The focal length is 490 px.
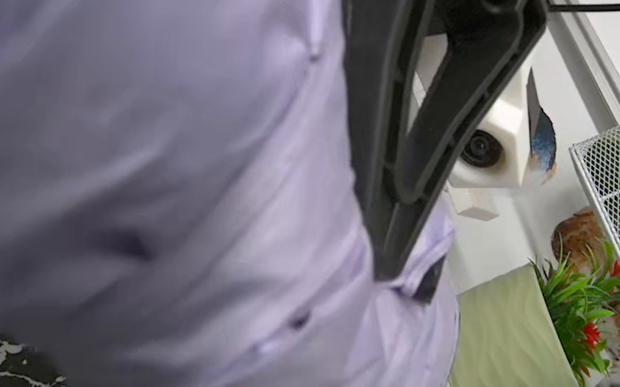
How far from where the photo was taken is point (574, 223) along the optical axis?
1.826ft

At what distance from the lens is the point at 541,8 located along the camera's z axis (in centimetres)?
11.7

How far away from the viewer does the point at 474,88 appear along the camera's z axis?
0.11 meters

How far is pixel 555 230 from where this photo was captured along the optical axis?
56.7 cm

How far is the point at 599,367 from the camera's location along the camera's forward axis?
1.183ft

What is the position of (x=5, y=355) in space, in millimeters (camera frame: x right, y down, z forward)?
(-149, 75, 317)

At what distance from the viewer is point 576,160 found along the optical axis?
452 mm

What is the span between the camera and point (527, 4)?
0.12 meters

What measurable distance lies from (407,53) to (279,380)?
0.05m

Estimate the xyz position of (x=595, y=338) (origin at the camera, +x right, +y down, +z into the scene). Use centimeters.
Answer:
(22.1, 10.7, 35.6)

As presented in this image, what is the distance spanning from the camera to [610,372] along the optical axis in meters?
0.49

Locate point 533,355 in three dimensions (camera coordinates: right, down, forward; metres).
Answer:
(0.169, 0.115, 0.358)

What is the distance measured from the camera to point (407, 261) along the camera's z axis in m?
0.10
